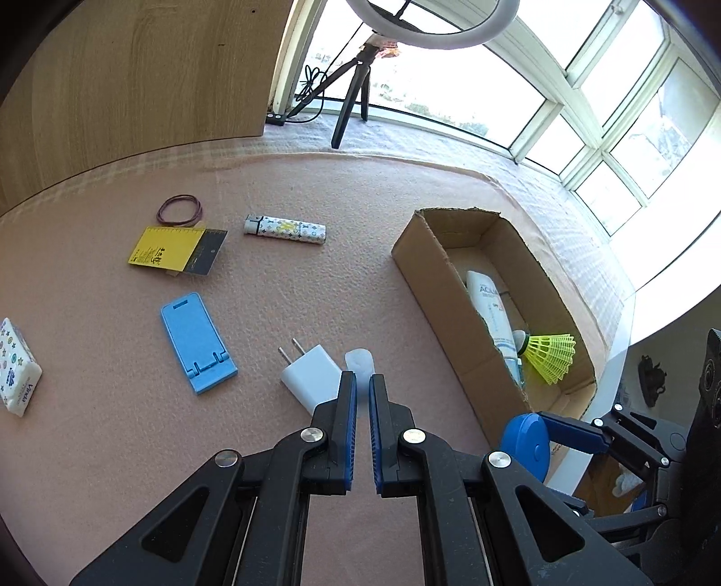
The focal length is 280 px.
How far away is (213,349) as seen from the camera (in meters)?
0.18

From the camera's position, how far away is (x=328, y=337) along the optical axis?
22.4 centimetres

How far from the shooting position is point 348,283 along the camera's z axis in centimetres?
25.8

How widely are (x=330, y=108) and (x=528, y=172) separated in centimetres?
86.3

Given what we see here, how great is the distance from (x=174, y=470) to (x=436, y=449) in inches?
6.78

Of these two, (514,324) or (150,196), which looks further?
(514,324)

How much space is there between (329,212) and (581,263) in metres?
0.71

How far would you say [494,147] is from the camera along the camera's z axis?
77.7cm

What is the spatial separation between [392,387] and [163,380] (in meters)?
0.18

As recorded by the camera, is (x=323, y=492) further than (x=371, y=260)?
No

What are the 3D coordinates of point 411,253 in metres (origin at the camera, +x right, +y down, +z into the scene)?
(0.048, -0.053, 0.266)

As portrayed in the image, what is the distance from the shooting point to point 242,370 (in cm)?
18.5

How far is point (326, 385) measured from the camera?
0.18 meters

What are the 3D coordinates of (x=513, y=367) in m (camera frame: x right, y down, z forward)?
(0.142, 0.056, 0.230)

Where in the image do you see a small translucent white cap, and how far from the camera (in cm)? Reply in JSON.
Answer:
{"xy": [359, 361], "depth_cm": 13.0}

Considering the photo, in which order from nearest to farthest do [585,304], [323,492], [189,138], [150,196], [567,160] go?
[323,492], [150,196], [189,138], [585,304], [567,160]

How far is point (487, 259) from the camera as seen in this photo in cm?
35.6

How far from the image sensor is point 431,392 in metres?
0.23
